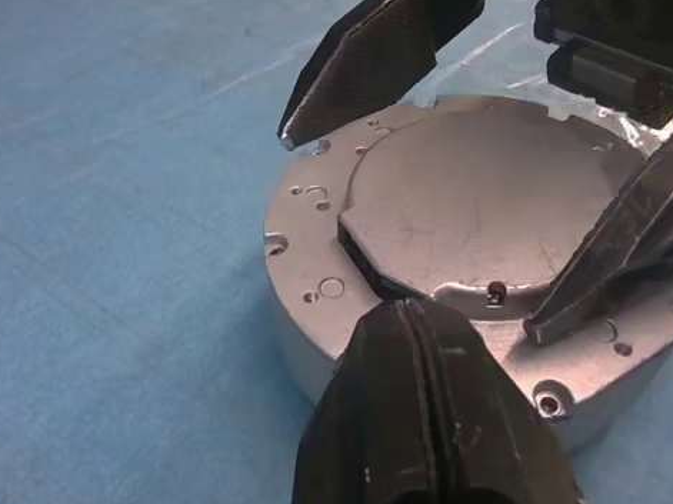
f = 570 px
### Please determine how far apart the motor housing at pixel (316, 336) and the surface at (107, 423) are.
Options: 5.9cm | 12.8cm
5.9cm

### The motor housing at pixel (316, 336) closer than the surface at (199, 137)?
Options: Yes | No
Yes

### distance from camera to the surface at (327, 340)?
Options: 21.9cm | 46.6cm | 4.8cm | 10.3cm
10.3cm

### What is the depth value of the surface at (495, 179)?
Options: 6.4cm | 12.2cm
12.2cm

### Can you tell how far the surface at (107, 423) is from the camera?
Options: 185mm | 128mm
128mm

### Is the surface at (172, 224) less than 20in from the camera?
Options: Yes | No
Yes

